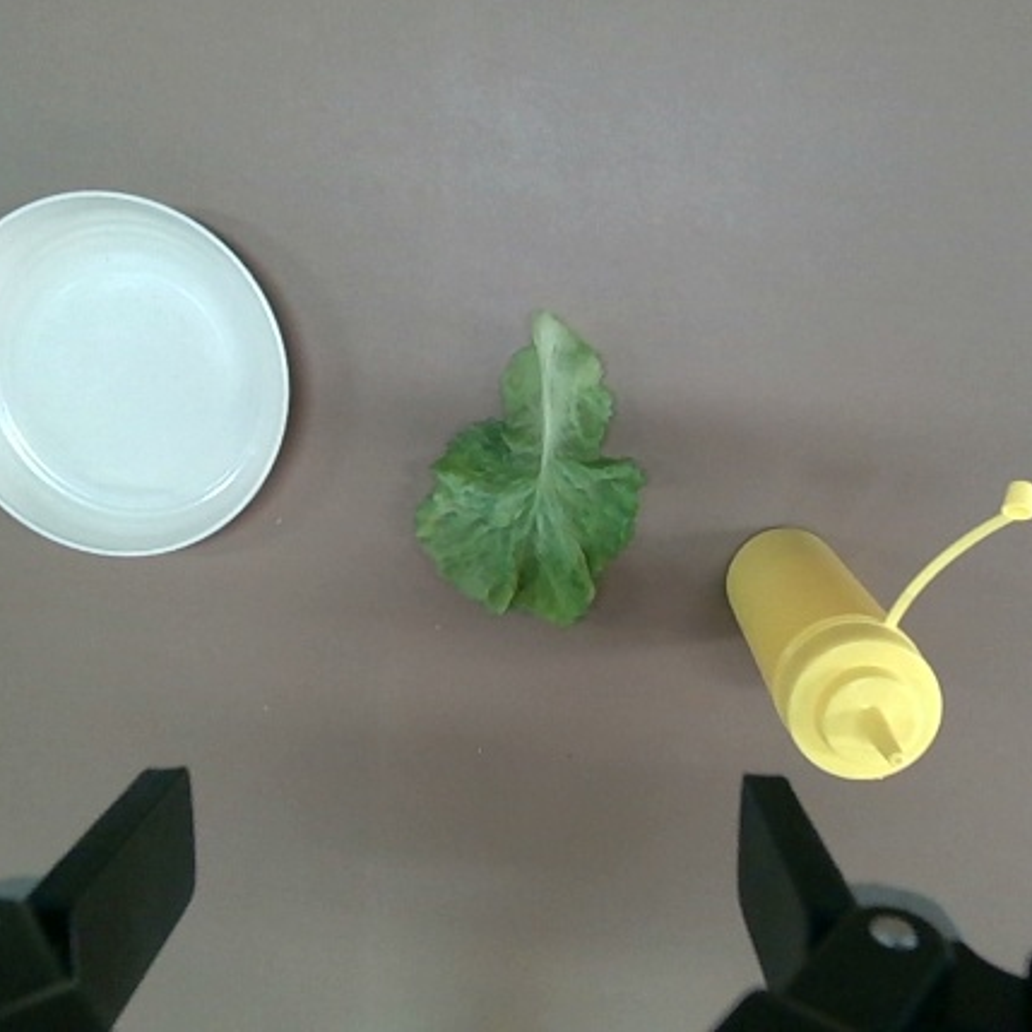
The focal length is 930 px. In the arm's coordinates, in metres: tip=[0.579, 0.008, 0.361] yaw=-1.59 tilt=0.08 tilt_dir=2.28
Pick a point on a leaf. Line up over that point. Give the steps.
Leaf: pixel (523, 520)
Spot straight below the gripper: (549, 460)
Gap right in the image ≈ -0.014 m
Gap up in the image ≈ -0.034 m
Image right, in the arm's axes = (cos(yaw), sin(yaw)) = (cos(-1.59), sin(-1.59)) = (-0.019, -1.000)
Image up, in the arm's axes = (-sin(yaw), cos(yaw)) = (1.000, -0.019)
Move = gap right · image right + gap up · image up = -0.014 · (-0.019, -1.000) + (-0.034) · (1.000, -0.019) = (-0.034, 0.015) m
New position = tip + move = (0.579, 0.008) + (-0.034, 0.015) = (0.545, 0.023) m
Length of the move = √((-0.034)² + 0.015²) = 0.037 m
Lined up already (within 0.02 m)? 0.037 ≥ 0.02, so no
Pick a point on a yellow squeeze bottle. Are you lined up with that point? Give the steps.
Yellow squeeze bottle: pixel (855, 689)
Spot straight below the gripper: (549, 460)
Gap right in the image ≈ 0.124 m
Gap up in the image ≈ -0.065 m
Image right, in the arm's axes = (cos(yaw), sin(yaw)) = (cos(-1.59), sin(-1.59)) = (-0.019, -1.000)
Image up, in the arm's axes = (-sin(yaw), cos(yaw)) = (1.000, -0.019)
Move = gap right · image right + gap up · image up = 0.124 · (-0.019, -1.000) + (-0.065) · (1.000, -0.019) = (-0.067, -0.123) m
New position = tip + move = (0.579, 0.008) + (-0.067, -0.123) = (0.512, -0.115) m
Length of the move = √((-0.067)² + (-0.123)²) = 0.140 m
Lined up (within 0.02 m)? 0.140 ≥ 0.02, so no
